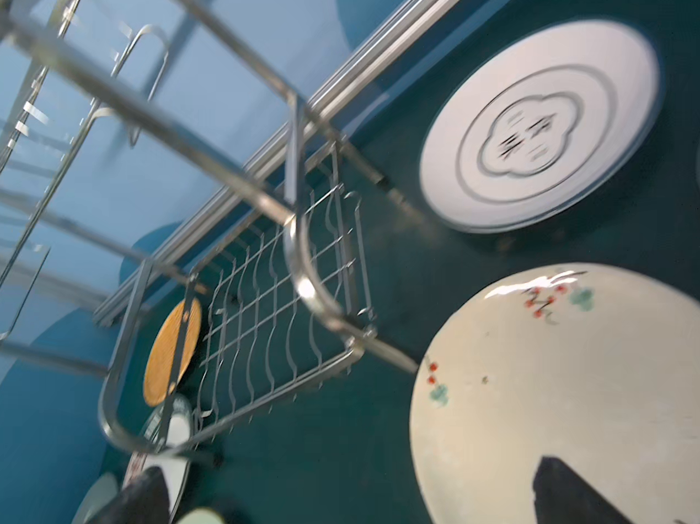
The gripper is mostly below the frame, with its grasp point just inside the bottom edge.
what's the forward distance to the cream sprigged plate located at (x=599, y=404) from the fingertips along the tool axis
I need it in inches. 4.0 in
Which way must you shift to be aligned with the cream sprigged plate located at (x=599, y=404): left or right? right
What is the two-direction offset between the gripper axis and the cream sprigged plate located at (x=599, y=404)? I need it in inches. right by 5.9 in, down by 2.8 in
